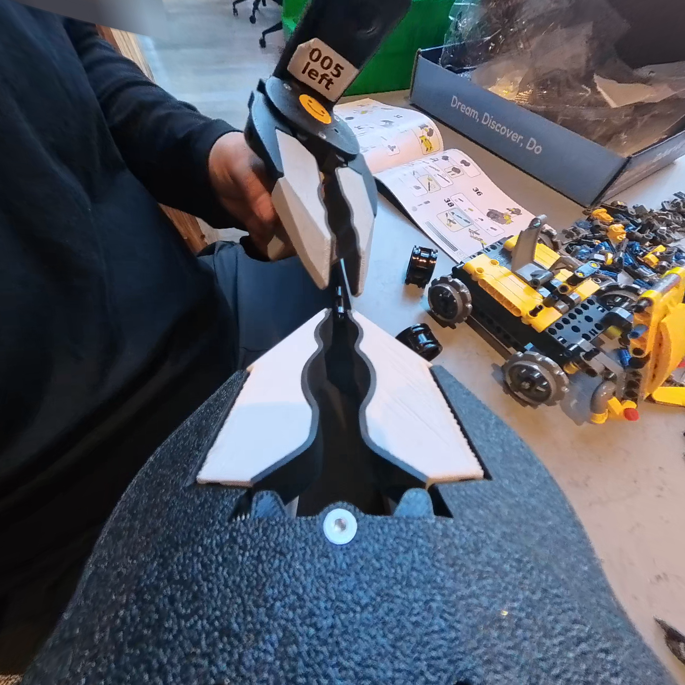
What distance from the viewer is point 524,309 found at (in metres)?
0.200

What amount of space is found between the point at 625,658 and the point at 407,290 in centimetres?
23.6

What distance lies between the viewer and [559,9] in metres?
0.331

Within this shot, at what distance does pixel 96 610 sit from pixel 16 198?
22.0cm

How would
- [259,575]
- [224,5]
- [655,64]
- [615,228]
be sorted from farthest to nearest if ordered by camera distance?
1. [224,5]
2. [655,64]
3. [615,228]
4. [259,575]

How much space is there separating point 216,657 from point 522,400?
22.3 centimetres

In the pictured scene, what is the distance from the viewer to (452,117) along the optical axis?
40.9cm

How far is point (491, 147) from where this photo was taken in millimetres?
384

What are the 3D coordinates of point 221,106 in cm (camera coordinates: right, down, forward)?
(-83.7, -162.9, 198.1)

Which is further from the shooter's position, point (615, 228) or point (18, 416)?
point (615, 228)

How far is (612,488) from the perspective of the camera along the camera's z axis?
0.179 m

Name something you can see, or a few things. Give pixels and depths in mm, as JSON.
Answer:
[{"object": "yellow vehicle", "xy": [548, 296], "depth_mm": 198}]

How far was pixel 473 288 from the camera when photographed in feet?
0.743

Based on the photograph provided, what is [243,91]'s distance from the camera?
2117 mm

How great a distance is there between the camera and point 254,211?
221 mm

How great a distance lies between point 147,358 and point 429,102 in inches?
19.91

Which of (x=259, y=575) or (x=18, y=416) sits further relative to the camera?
(x=18, y=416)

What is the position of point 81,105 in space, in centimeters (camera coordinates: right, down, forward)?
(-18.8, -17.0, 20.7)
